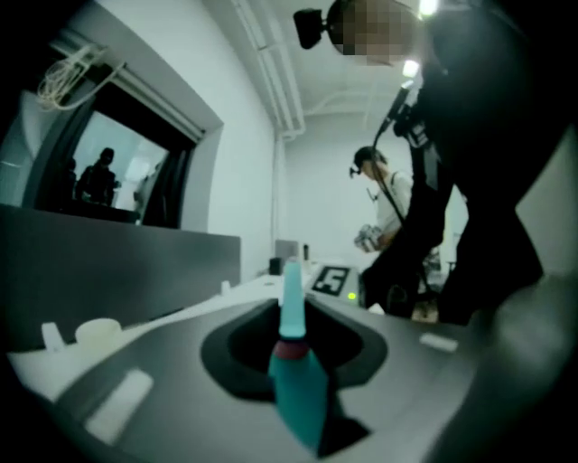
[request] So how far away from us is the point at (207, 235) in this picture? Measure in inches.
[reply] approx. 16.5in
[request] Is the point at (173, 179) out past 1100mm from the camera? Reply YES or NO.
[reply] NO
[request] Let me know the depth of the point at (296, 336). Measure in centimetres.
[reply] approx. 8.1cm
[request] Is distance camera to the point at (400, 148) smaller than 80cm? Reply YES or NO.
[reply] NO
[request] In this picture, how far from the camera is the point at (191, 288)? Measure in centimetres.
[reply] approx. 35.1cm
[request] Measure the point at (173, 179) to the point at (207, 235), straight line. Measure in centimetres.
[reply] approx. 62.8cm
